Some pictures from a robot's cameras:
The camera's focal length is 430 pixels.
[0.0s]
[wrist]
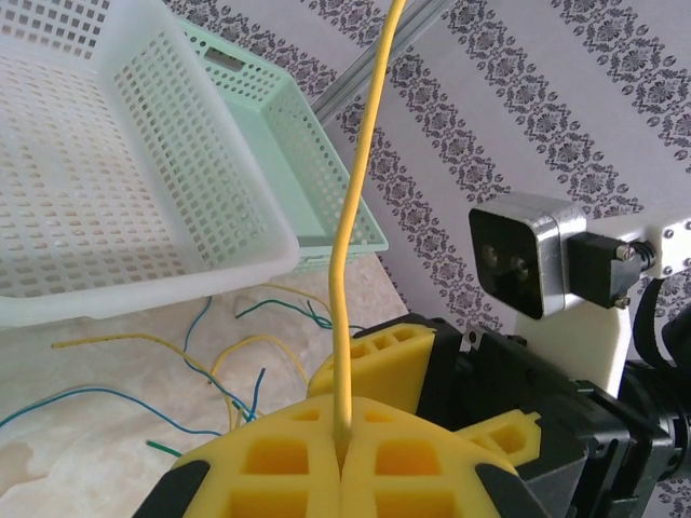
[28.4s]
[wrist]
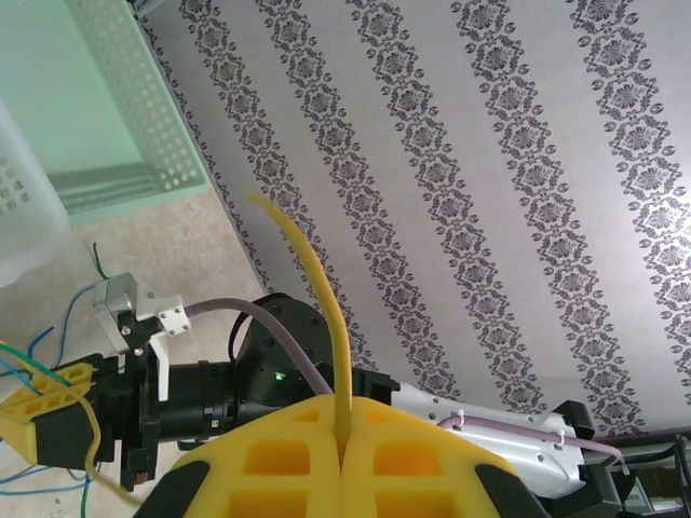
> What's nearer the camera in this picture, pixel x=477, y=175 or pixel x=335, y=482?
Pixel x=335, y=482.
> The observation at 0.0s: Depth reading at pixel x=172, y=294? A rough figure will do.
26 cm.
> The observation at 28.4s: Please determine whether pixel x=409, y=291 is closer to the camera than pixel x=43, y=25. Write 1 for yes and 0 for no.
0
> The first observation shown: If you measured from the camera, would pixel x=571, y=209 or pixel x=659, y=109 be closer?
Pixel x=571, y=209.
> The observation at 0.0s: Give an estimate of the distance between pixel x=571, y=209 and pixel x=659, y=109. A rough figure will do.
61 cm.
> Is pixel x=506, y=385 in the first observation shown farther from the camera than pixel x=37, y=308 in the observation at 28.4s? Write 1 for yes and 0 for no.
0
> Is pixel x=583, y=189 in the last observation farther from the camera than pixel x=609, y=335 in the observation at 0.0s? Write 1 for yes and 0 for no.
1
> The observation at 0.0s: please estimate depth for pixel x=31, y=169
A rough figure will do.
34 cm.
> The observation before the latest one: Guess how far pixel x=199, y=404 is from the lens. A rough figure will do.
35 cm.
